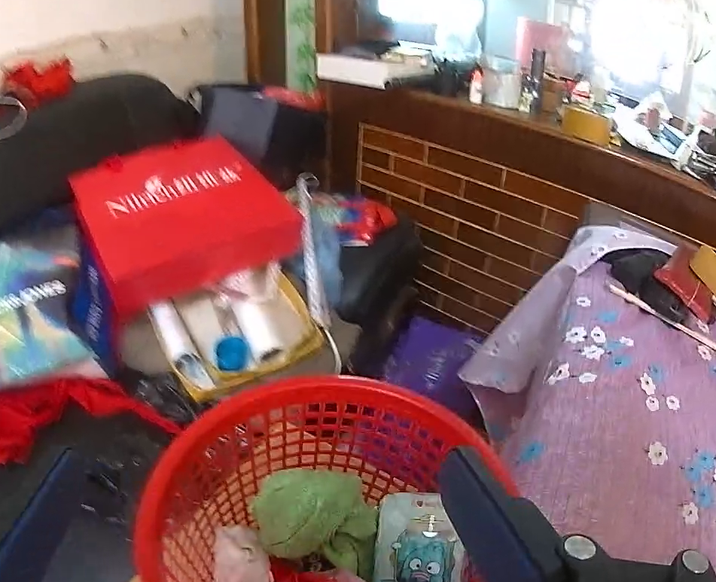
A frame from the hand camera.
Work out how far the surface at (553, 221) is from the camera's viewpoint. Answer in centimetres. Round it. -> About 93 cm
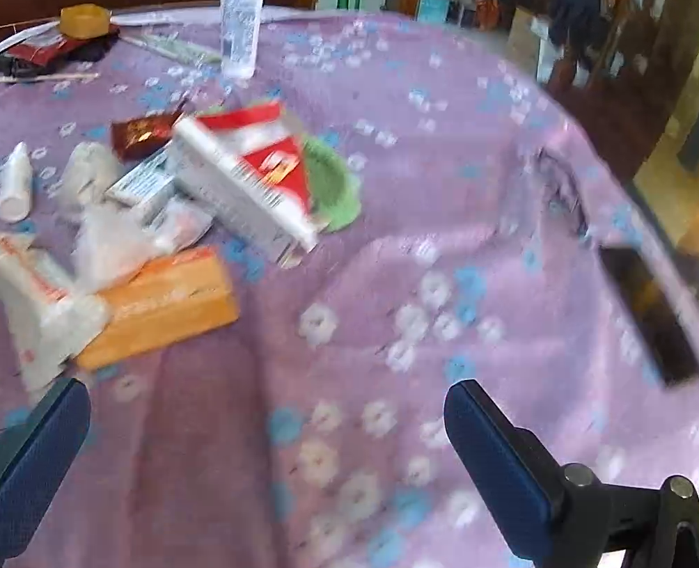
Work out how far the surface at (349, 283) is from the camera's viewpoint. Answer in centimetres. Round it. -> About 29 cm
